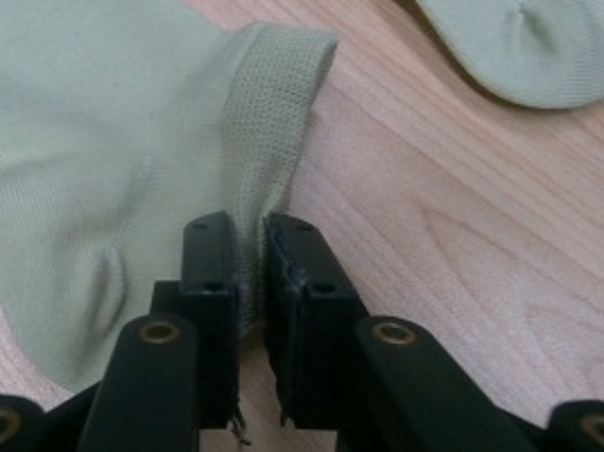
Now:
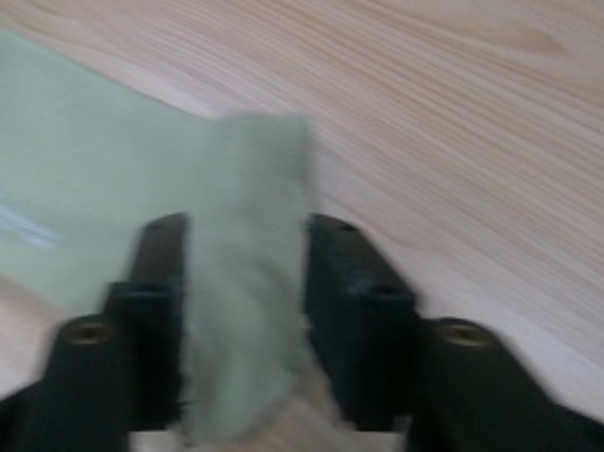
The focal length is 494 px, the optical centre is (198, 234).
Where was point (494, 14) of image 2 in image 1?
out of view
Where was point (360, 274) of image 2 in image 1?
on the gripper
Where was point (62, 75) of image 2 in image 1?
out of view
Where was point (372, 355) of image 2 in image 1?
on the gripper
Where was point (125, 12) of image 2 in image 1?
out of view
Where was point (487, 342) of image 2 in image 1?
on the gripper
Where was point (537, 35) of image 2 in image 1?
out of view
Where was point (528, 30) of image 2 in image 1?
out of view
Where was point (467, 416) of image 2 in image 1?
on the gripper
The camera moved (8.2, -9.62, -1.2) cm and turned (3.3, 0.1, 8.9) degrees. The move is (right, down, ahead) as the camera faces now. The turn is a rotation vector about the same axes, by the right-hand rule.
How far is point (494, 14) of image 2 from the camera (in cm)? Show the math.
Same point in image 1: out of view, so can't triangulate
Depth ≈ 18.0 cm
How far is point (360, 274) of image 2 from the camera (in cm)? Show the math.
Same point in image 1: it moves with the camera, so can't triangulate
Depth ≈ 7.6 cm
